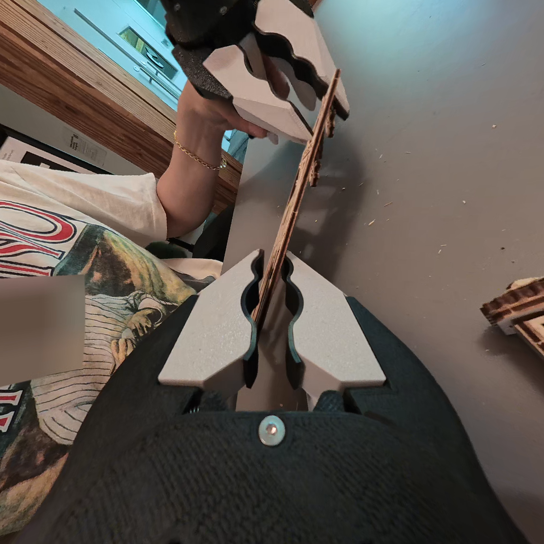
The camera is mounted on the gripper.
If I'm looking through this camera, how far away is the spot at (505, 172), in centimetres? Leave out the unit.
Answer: 10.5
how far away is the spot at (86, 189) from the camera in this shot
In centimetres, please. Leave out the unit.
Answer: 34.8
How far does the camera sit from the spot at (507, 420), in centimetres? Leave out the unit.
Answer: 7.6
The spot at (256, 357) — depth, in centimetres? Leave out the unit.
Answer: 8.2
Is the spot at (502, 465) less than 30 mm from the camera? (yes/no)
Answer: No.
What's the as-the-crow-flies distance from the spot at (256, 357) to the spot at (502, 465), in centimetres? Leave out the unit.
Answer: 8.6
